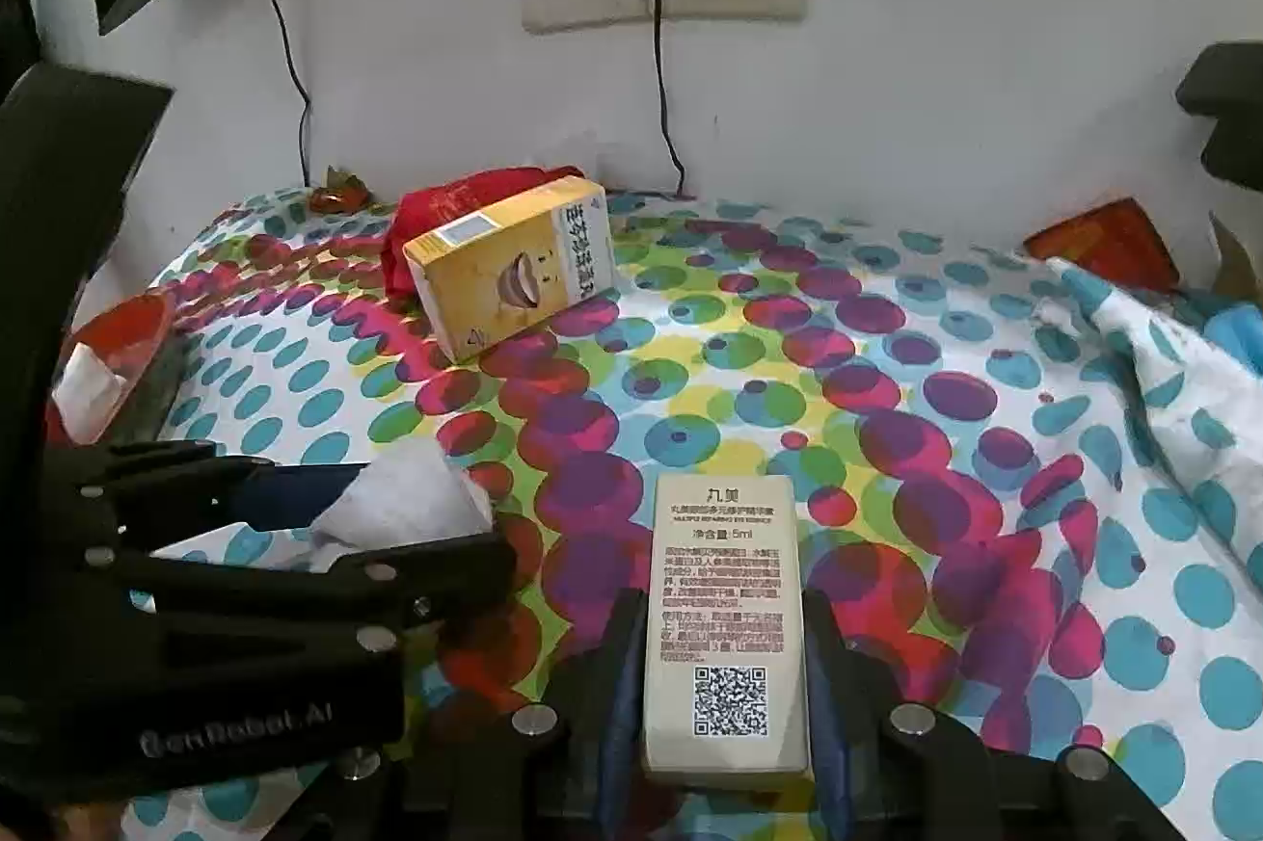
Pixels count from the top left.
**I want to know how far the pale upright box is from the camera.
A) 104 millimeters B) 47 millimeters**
A)

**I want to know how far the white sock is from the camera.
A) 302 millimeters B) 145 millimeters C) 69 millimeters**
B)

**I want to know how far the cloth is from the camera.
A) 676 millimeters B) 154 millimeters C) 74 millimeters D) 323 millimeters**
B)

